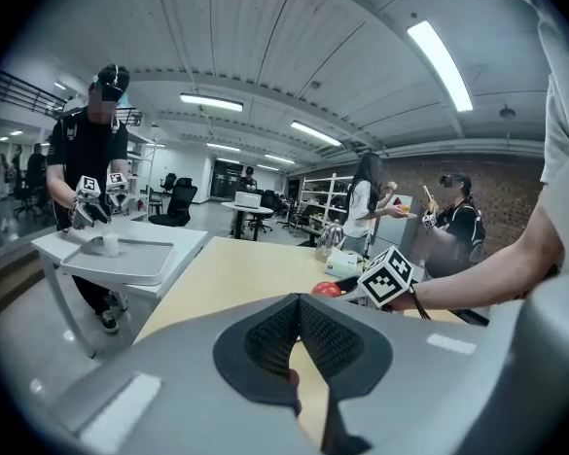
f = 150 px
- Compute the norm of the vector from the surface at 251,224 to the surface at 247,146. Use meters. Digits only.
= 2.93
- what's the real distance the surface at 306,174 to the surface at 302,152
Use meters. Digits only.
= 0.86
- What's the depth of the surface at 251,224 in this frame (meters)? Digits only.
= 4.13
